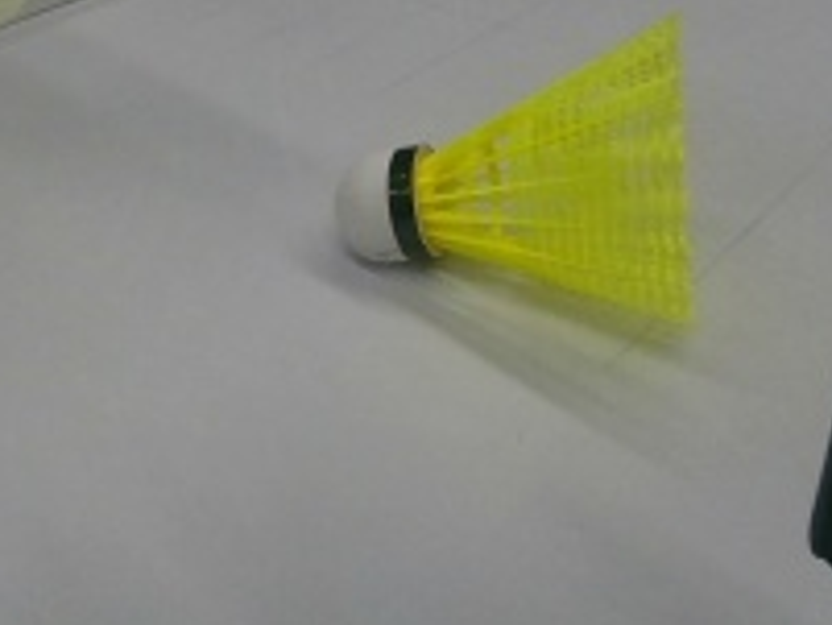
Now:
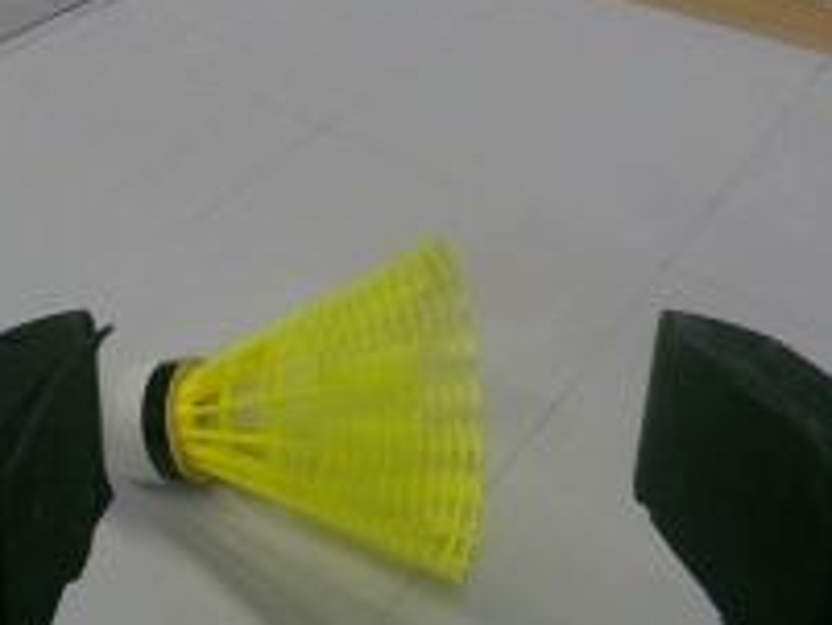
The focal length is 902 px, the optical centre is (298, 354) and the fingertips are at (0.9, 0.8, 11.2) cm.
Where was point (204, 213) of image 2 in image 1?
[397, 84]
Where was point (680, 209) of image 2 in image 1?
out of view
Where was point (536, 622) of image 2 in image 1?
[752, 378]
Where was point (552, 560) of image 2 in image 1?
[761, 336]
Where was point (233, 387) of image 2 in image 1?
[470, 158]
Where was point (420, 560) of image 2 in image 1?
[644, 309]
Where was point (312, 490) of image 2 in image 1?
[544, 248]
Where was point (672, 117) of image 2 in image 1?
out of view
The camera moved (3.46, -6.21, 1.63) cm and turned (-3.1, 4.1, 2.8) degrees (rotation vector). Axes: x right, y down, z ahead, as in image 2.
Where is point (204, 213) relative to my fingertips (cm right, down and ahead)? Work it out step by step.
In image 1: (397, 84)
Lens distortion: small
With the camera's turn undone = (397, 84) rotated by (3.1, -4.1, -2.8) degrees = (319, 28)
Shift in y = 28 - 213 = -185 px
Pixels from centre = 28 - 354 = -326 px
Depth = (focal length * move down - pixels from centre * move ahead) / shift = (902 * (-6.21) - (-326) * 1.63) / (-185) = (-5601.42 - (-531.38)) / (-185) = -5070.04 / (-185) = 27.4 cm
Right of the camera = (x - centre x) * depth / focal length = (204 - 298) * 27.4 / 902 = -2.9 cm
Down from the camera = (y - centre y) * depth / focal length = (213 - 354) * 27.4 / 902 = -4.3 cm
From the fingertips = (right, down, depth) - fingertips = (-2.9, -4.3, 27.4) - (0.9, 0.8, 11.2) = (-3.8, -5.1, 16.2) cm
Would the fingertips close on that exact spot? no
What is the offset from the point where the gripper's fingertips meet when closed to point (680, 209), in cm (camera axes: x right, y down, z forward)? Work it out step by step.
In image 1: out of view, so can't triangulate
Depth ≈ 26.6 cm
Right of the camera = (x - centre x) * depth / focal length = (680 - 298) * 26.6 / 902 = 11.3 cm
Down from the camera = (y - centre y) * depth / focal length = (209 - 354) * 26.6 / 902 = -4.3 cm
From the fingertips = (right, down, depth) - fingertips = (11.3, -4.3, 26.6) - (0.9, 0.8, 11.2) = (10.4, -5.1, 15.4) cm
Would the fingertips close on that exact spot? no
